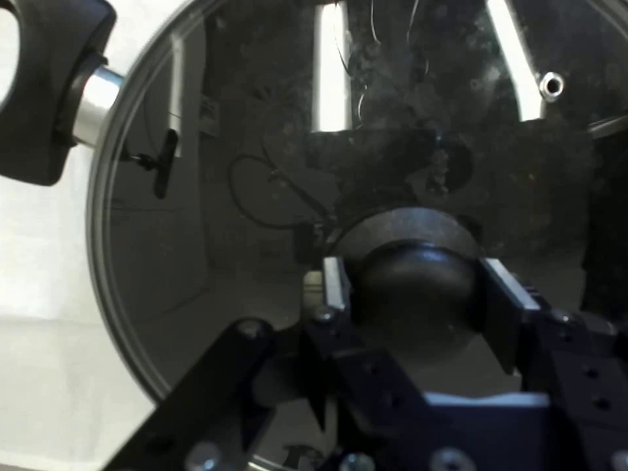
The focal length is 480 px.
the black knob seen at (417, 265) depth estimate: 15.2 centimetres
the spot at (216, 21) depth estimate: 19.2 centimetres
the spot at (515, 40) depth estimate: 18.5 centimetres
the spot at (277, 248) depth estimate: 21.3 centimetres
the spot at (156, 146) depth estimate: 20.6 centimetres
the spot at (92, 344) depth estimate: 36.3 centimetres
